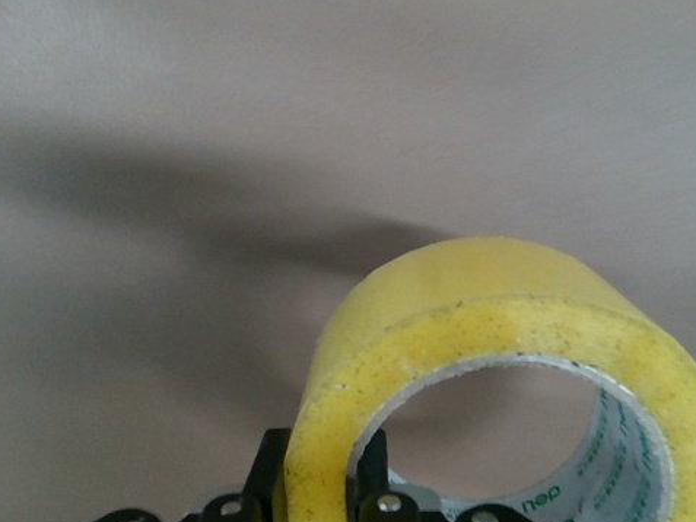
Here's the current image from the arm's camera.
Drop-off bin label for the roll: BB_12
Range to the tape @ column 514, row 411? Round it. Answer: 25 centimetres
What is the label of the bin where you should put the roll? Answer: Bin BB_12
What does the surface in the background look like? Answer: It is a plain, smooth, greyish-beige surface with a shadow across it.
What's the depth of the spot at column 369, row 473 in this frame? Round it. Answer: 13 centimetres
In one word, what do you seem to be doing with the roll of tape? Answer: Grasping
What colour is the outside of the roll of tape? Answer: The outside of the roll is yellow.
